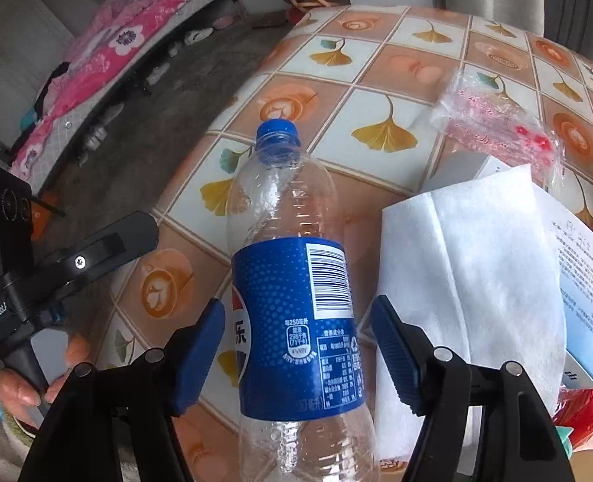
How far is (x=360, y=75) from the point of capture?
0.23m

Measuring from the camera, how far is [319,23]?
0.30 metres

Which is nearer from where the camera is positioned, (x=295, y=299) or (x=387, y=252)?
(x=295, y=299)

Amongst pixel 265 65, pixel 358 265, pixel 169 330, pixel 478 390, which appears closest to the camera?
pixel 478 390

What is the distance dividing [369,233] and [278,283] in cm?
9.7

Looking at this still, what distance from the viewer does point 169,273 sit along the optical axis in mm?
210

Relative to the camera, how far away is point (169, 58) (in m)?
1.52

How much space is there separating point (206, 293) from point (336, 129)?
0.17 metres

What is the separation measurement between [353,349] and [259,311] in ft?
0.13

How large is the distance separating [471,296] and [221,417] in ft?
0.58

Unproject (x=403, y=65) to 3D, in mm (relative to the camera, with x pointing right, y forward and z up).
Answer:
(115, 223, 187)

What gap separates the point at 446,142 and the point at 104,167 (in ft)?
5.72

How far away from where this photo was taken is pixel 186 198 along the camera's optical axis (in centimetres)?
23.4

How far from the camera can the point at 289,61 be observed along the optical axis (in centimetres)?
27.2

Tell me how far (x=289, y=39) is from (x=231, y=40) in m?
1.60

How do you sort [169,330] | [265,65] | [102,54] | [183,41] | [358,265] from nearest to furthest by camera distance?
[358,265] → [169,330] → [265,65] → [102,54] → [183,41]

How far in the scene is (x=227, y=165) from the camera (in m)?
0.23

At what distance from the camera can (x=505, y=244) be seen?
9.4cm

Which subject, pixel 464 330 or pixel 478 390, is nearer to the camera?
pixel 478 390

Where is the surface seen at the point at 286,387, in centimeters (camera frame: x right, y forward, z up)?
(-0.4, 8.5, -5.2)

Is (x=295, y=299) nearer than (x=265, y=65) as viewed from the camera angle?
Yes

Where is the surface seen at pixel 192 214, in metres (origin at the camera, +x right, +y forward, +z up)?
(-0.092, 0.224, 0.023)

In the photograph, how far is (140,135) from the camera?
1253 millimetres
